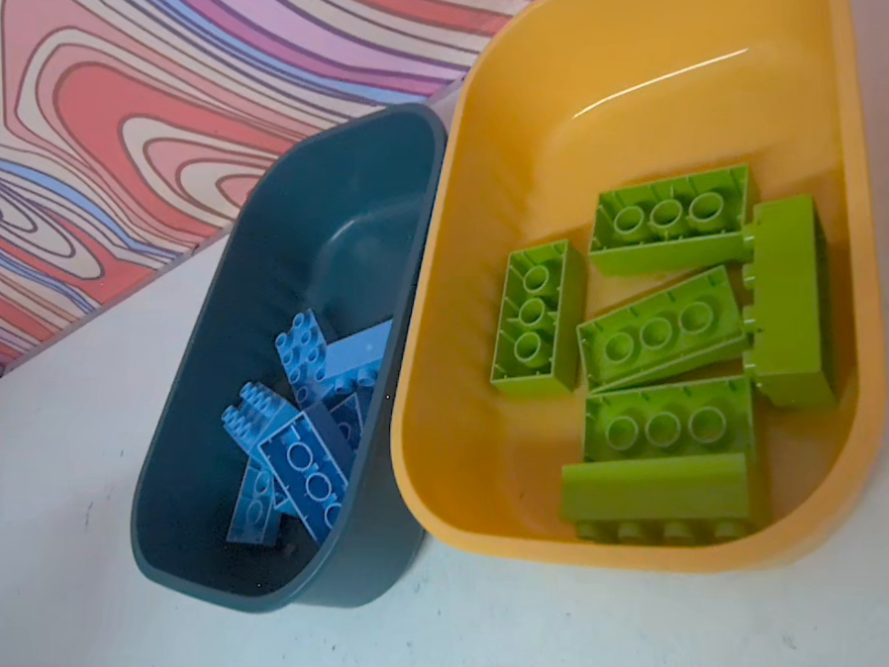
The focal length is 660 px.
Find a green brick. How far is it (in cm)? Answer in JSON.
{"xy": [668, 224], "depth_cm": 27.2}
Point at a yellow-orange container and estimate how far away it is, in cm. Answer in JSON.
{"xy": [681, 62], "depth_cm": 32.1}
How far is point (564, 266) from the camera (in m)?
0.296
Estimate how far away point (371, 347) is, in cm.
33.6
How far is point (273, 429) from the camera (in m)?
0.342
